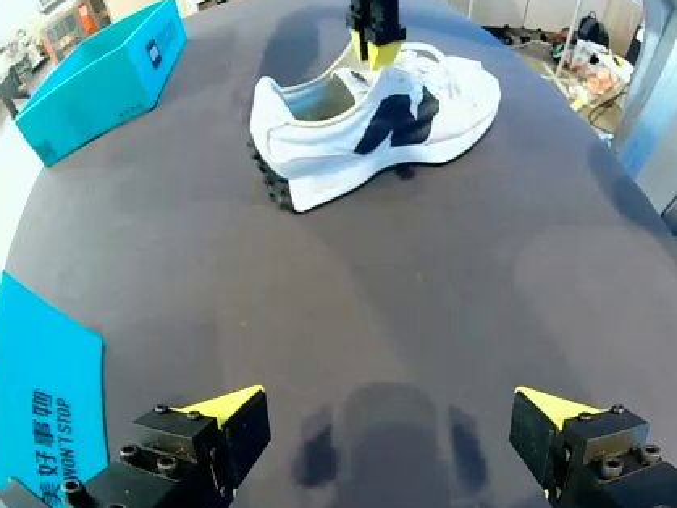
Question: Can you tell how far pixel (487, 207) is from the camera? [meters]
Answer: ~0.307 m.

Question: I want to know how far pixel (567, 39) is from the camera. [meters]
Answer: ~1.429 m.

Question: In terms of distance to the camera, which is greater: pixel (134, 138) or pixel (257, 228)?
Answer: Pixel (134, 138).

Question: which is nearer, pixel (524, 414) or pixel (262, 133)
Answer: Pixel (524, 414).

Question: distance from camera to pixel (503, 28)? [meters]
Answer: ~1.970 m.

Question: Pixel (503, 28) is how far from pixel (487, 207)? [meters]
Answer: ~2.597 m.

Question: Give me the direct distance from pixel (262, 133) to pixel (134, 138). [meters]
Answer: ~0.345 m.

